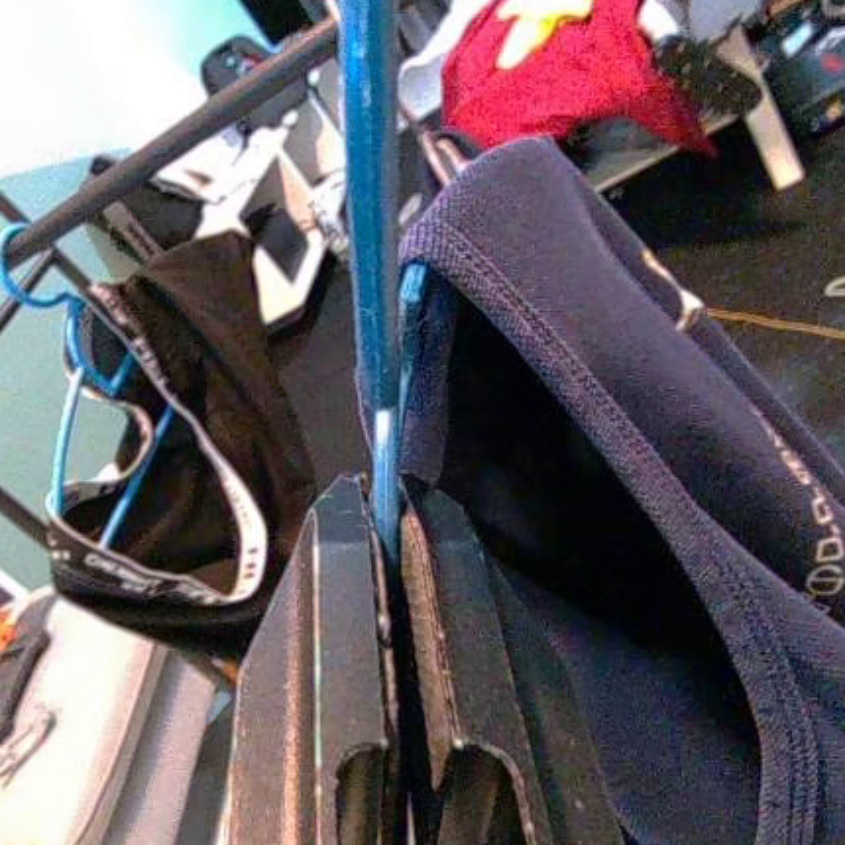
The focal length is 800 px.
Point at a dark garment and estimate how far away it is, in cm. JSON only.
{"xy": [189, 570], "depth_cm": 58.5}
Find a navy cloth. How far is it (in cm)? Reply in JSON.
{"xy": [743, 629], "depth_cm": 10.4}
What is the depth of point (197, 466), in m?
0.61
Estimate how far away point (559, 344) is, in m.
0.11
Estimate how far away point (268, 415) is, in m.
0.64
